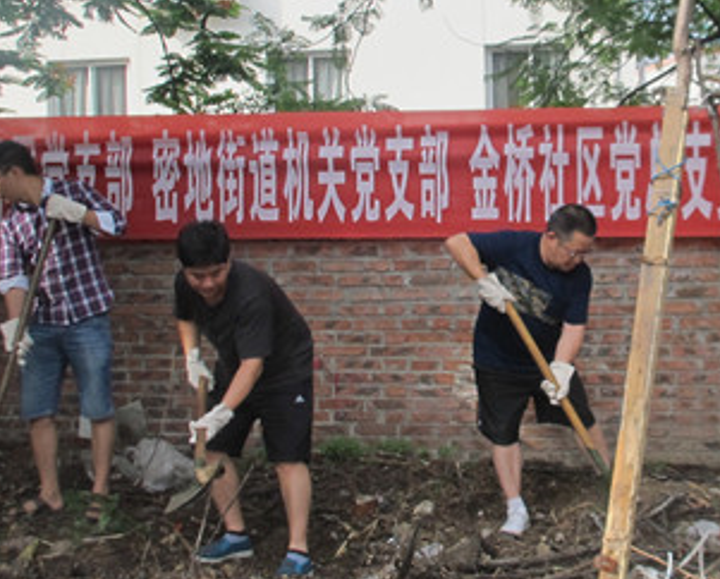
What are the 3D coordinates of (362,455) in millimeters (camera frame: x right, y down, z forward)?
(21, 892, 5090)

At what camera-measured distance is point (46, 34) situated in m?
5.10

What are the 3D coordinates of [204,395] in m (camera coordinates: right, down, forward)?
(-0.67, 0.46, 4.13)

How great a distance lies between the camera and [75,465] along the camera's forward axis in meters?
5.27

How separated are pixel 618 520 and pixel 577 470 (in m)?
2.24

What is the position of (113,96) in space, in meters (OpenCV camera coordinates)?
(-3.06, -2.42, 11.81)

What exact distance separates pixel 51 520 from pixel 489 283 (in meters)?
2.28

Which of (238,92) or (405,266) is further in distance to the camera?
(238,92)

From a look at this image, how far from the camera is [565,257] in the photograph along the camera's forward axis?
13.0ft

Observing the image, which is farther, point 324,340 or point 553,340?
point 324,340

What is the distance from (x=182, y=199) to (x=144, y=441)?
131cm

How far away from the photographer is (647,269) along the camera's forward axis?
9.14ft

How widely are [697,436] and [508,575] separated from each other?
166cm

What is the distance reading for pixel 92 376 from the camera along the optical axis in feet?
14.5

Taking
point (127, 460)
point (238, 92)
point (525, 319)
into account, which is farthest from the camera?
point (238, 92)

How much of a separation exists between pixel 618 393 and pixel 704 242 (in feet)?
3.00

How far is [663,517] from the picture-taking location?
414cm

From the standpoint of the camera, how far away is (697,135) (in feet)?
15.3

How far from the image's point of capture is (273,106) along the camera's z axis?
688 cm

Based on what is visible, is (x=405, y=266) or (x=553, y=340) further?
(x=405, y=266)

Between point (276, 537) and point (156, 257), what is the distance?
183 centimetres

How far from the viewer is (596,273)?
4.83m

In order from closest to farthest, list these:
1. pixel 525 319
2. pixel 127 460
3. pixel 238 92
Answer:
1. pixel 525 319
2. pixel 127 460
3. pixel 238 92
